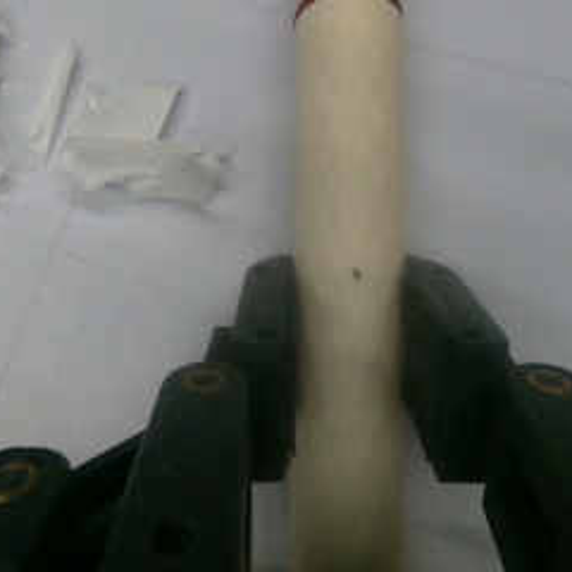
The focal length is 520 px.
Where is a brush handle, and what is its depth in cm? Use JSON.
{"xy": [349, 144], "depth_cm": 9.1}
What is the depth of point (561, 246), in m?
0.115
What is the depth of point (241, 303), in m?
0.085
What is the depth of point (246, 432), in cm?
6.4
